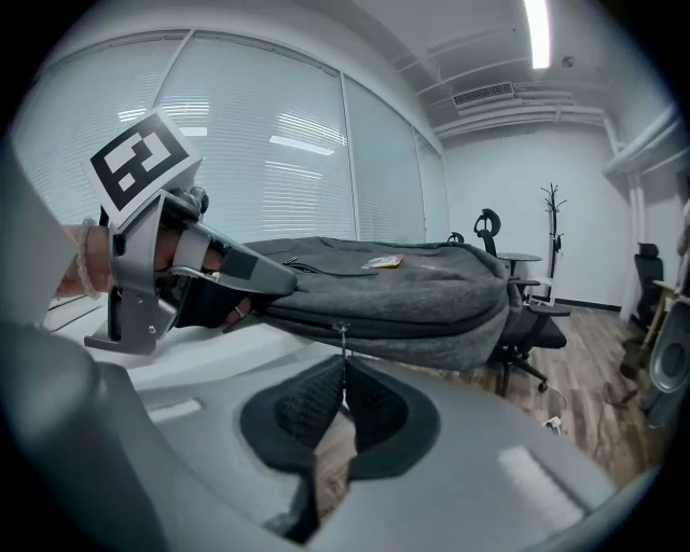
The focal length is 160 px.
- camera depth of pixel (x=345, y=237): 38 in
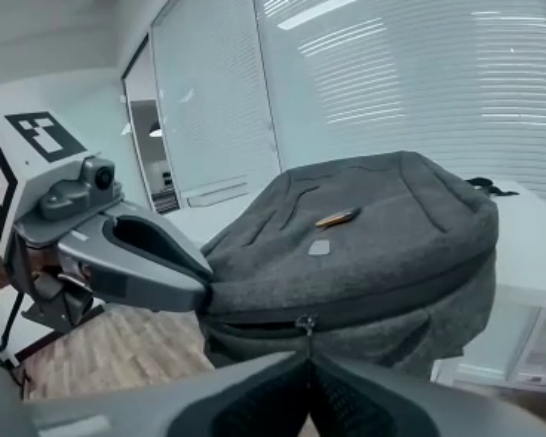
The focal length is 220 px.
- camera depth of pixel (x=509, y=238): 7 in
